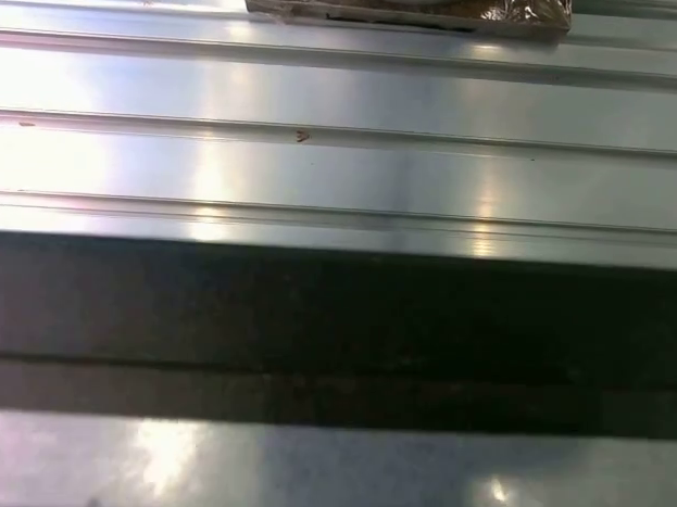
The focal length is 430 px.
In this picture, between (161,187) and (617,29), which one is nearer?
(161,187)

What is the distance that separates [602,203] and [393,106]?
0.110 m

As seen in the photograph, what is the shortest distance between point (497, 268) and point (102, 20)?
0.224 meters

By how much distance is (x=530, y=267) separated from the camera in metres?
0.198

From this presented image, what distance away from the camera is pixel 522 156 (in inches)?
8.34

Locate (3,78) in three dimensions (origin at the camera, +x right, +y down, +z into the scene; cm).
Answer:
(-16.1, -8.4, 20.4)

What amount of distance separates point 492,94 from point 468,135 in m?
0.025

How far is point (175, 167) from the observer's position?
201 mm

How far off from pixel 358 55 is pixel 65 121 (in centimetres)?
14.5

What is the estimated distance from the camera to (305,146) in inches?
8.18

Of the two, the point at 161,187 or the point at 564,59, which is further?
the point at 564,59

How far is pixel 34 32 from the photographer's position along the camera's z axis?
0.680ft

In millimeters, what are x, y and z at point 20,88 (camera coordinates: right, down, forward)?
(-153, -79, 204)

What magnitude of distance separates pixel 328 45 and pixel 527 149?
0.111 metres

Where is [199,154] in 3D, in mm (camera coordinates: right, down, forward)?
(-66, -47, 204)

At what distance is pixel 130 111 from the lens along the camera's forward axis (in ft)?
0.678

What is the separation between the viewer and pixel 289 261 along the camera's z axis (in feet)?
0.647

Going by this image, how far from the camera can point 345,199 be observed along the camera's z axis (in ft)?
0.660

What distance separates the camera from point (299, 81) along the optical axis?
0.699 feet

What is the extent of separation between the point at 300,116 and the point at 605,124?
0.152 metres
